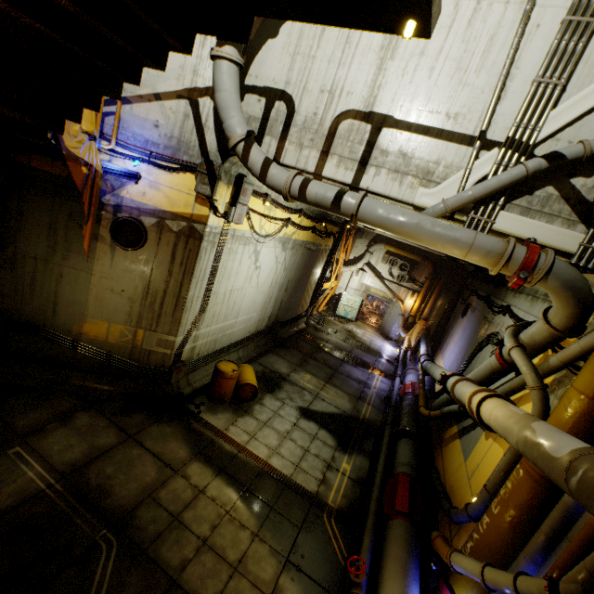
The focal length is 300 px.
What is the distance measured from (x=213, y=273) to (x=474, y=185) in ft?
21.9

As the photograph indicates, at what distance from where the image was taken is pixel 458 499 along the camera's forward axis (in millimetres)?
7121

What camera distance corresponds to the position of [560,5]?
4.55 metres

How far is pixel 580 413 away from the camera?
4352 millimetres

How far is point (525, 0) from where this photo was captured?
469cm

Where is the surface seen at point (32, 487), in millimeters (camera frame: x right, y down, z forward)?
(-4984, 3600, 5605)

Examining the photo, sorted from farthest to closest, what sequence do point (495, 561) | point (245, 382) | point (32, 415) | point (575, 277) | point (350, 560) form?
point (245, 382) > point (32, 415) > point (350, 560) > point (495, 561) > point (575, 277)

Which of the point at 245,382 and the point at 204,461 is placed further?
the point at 245,382

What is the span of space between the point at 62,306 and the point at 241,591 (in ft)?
24.3

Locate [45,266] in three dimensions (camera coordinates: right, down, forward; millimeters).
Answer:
(-6128, -734, 7223)

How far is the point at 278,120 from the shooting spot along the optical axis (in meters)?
6.45

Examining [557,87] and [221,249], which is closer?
[557,87]

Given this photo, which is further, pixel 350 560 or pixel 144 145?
pixel 144 145

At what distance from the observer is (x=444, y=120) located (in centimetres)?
529

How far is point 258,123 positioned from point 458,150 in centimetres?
416

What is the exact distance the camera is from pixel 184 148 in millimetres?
6961

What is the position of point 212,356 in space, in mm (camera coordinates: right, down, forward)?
(-3047, 2148, 10656)

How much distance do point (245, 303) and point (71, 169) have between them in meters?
6.63

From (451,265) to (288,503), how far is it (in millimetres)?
18874

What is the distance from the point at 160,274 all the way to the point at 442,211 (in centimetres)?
670

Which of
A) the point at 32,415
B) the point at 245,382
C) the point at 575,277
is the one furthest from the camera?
the point at 245,382

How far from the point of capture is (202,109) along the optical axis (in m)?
6.78

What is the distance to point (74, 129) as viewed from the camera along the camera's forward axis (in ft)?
18.4
